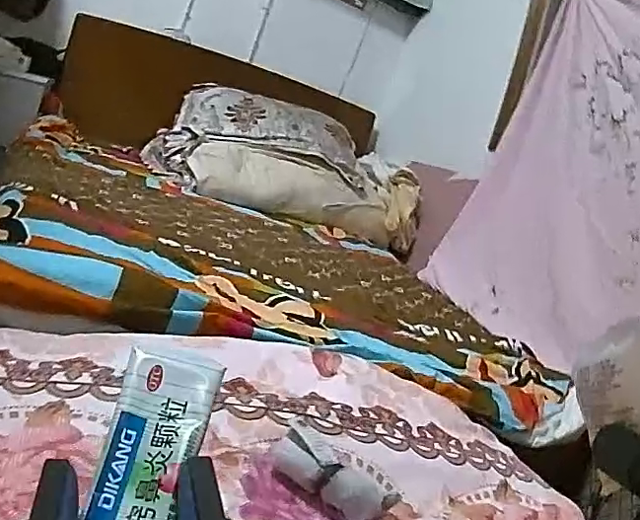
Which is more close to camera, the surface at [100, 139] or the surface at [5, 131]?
surface at [5, 131]
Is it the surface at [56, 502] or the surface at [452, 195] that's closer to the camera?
surface at [56, 502]
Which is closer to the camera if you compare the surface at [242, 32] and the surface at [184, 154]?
surface at [184, 154]
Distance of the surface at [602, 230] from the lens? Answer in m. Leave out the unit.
1.6
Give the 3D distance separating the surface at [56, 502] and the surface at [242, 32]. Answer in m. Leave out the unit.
2.7
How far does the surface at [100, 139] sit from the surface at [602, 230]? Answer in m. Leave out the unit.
1.9
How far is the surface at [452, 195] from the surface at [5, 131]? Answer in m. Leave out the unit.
1.6
